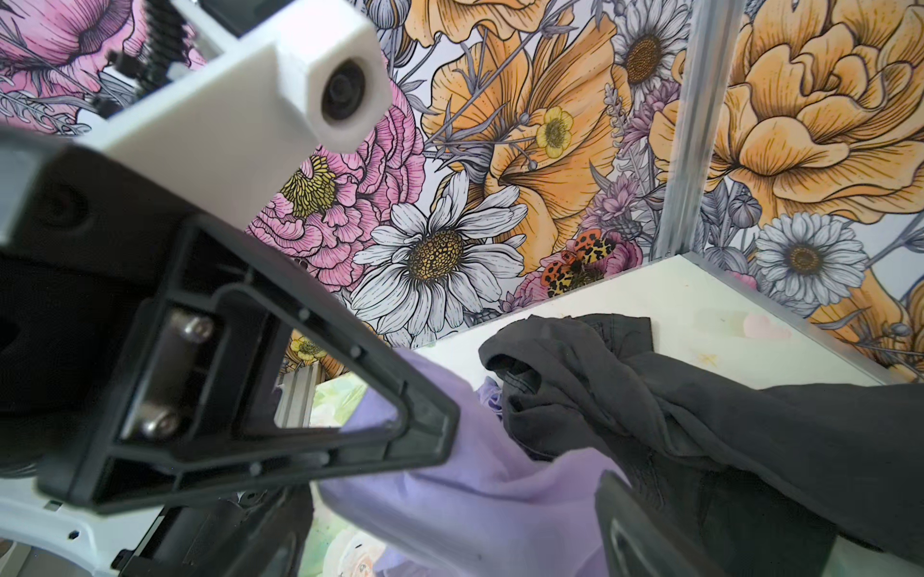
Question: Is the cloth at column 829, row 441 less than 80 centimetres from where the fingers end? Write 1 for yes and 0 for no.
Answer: 1

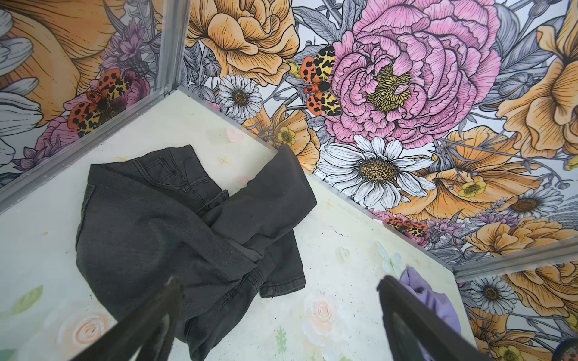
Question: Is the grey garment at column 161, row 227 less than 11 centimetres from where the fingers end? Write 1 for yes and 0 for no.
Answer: 0

